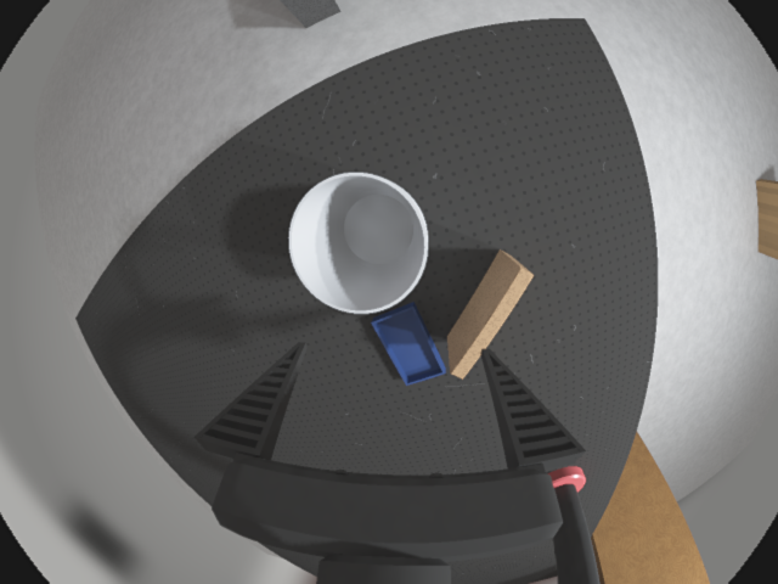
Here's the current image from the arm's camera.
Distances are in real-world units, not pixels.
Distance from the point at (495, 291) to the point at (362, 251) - 11.1 centimetres
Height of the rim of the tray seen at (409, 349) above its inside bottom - 0.8 centimetres
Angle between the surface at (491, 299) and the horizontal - 90°
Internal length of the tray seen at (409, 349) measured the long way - 7.1 centimetres
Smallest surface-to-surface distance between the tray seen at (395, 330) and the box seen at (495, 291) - 1.4 centimetres
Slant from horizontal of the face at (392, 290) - 87°
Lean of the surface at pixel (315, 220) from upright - 5°
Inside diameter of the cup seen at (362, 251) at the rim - 7.8 centimetres
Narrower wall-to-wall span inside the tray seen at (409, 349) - 3.7 centimetres
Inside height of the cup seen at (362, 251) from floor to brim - 7.3 centimetres
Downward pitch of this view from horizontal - 68°
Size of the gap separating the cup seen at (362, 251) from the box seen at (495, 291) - 5.6 centimetres
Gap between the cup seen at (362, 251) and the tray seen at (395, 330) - 3.6 centimetres
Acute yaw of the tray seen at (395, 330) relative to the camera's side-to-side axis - 64°
